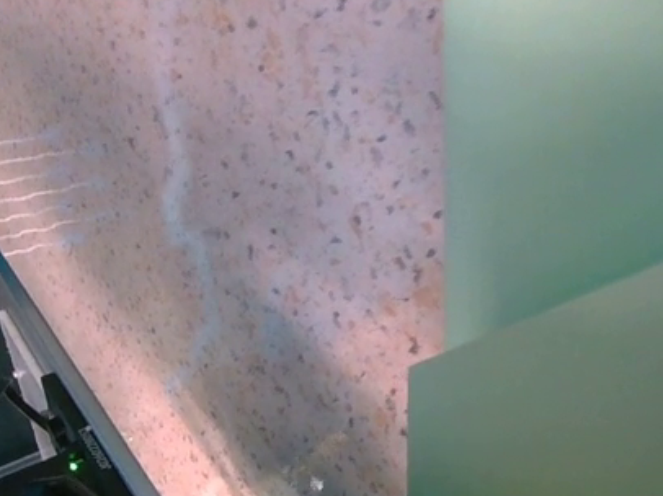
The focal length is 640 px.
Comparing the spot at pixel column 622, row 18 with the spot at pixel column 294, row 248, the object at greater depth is the spot at pixel column 294, row 248.
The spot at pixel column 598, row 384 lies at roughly 8 centimetres from the camera.
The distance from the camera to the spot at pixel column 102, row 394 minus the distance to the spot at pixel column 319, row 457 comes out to 21 centimetres.
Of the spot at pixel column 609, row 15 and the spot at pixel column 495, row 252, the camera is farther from the spot at pixel column 495, row 252.
